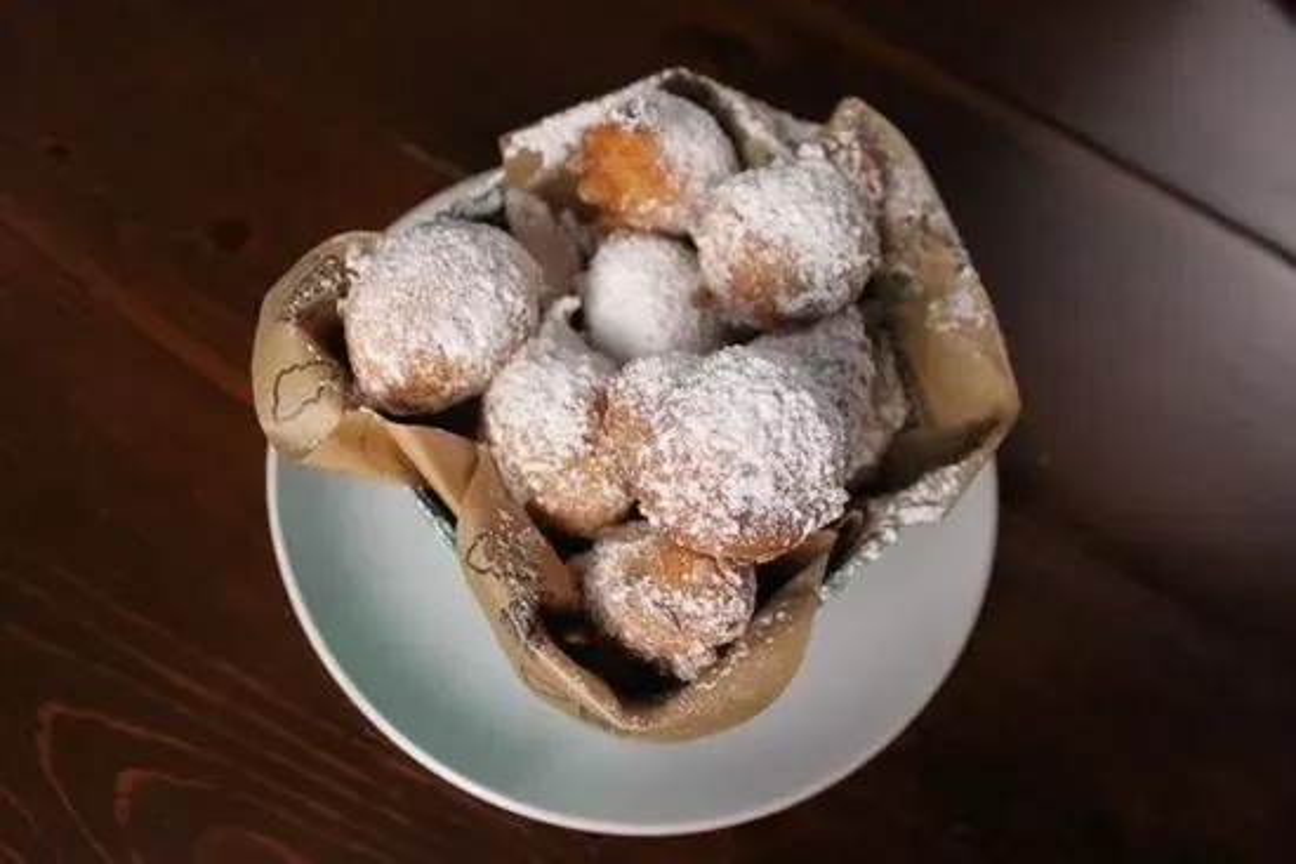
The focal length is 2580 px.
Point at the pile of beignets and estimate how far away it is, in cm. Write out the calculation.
Location: (653, 363)
Endpoints: (446, 217), (837, 514)
Apparent size = √((837 - 446)² + (514 - 217)²) = 491 px
True size ≈ 10.0 cm
Distance from the camera = focal length × true size / apparent size = 2580 × 10.0 / 491 = 52.5 cm
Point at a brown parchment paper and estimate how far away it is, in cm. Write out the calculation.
Location: (521, 552)
Endpoints: (281, 453), (1002, 354)
Apparent size = √((1002 - 281)² + (453 - 354)²) = 728 px
True size ≈ 15.1 cm
Distance from the camera = focal length × true size / apparent size = 2580 × 15.1 / 728 = 53.5 cm
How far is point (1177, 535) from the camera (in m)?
0.59
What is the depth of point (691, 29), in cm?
64.2
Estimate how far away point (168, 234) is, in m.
0.61
